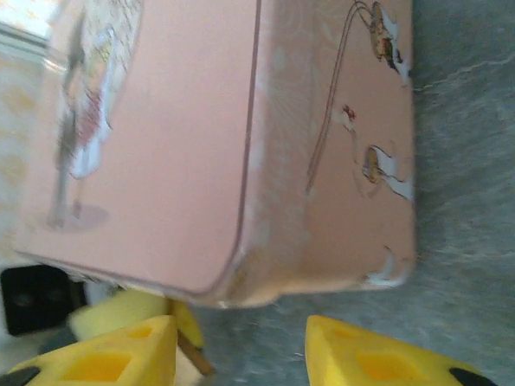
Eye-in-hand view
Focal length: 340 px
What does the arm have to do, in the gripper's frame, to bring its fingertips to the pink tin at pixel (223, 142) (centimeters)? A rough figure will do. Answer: The gripper-frame move from the fingertips to the pink tin is 0 cm to the left, 5 cm up and 1 cm forward.
